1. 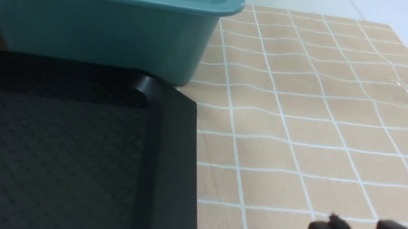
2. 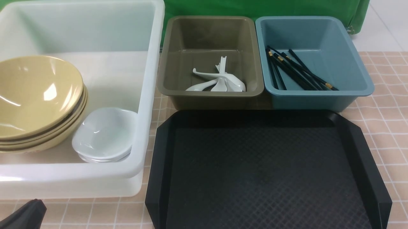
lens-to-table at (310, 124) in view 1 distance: 41.0 centimeters.
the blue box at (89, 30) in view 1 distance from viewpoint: 38.1 centimeters.
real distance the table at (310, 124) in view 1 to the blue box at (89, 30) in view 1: 21.2 centimeters.
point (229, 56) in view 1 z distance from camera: 50.0 centimeters.
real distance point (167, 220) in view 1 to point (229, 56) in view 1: 28.5 centimeters.
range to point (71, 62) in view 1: 40.0 centimeters.
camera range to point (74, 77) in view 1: 39.9 centimeters.
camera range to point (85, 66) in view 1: 40.0 centimeters.
